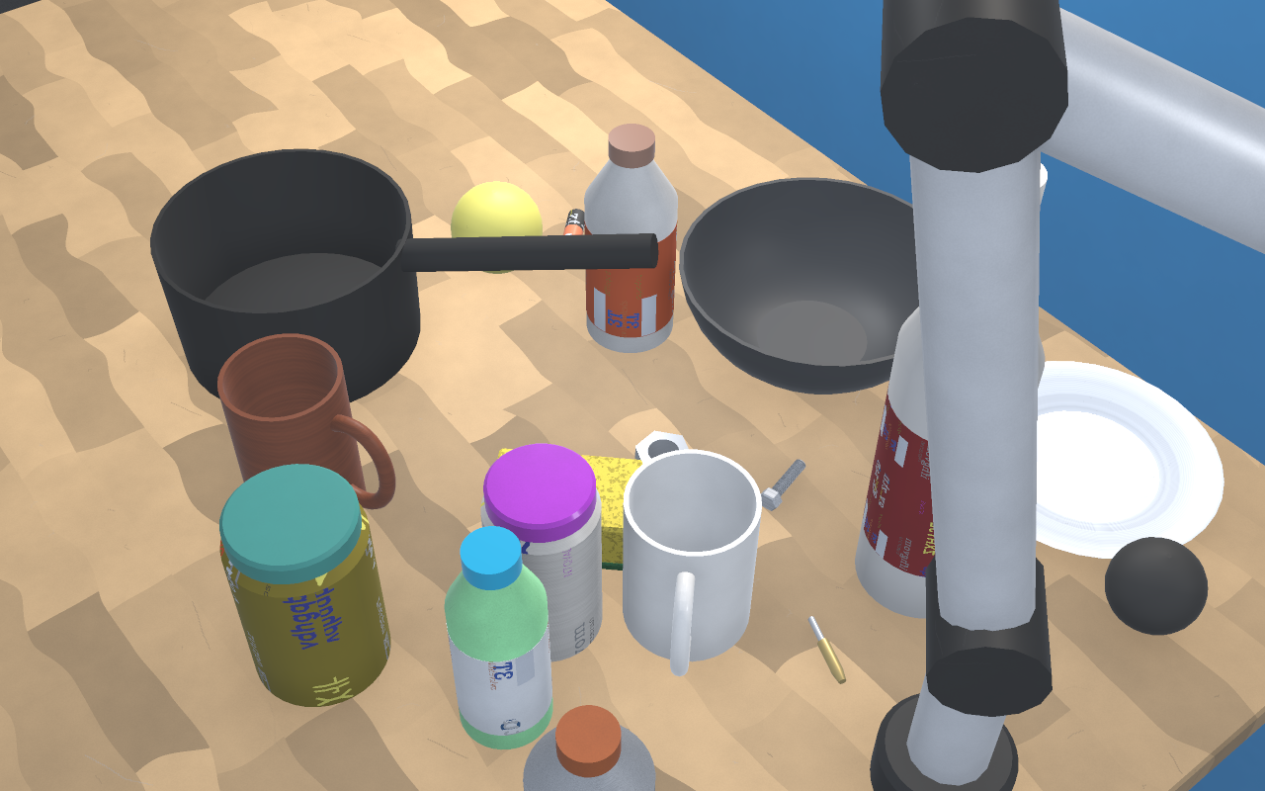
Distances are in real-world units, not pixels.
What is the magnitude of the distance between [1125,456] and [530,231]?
17.08 inches

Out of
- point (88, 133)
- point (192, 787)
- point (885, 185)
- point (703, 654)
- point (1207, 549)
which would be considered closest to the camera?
point (192, 787)

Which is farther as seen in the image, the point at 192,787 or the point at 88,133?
the point at 88,133

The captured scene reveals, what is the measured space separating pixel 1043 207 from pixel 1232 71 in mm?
248

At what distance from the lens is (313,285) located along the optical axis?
1057mm

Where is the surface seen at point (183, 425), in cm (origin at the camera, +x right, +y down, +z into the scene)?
(-29.9, 2.0, 96.5)

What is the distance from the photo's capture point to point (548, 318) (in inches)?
40.95

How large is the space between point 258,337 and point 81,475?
5.82 inches

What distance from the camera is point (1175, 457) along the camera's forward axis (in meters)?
0.941

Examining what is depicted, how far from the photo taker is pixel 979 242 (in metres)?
0.495

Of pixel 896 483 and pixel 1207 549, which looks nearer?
pixel 896 483

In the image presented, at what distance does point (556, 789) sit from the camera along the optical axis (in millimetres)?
670

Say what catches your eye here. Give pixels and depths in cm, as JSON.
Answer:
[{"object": "jar", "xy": [305, 583], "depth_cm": 73.7}, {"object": "plate", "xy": [1119, 463], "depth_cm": 94.4}]

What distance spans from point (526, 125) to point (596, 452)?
36.8 centimetres

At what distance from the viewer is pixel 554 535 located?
2.475 ft

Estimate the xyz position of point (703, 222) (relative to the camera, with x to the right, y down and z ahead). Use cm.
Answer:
(4.9, -12.0, 101.1)

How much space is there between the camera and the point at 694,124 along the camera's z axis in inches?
47.47

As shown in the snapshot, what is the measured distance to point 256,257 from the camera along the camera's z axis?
3.503ft
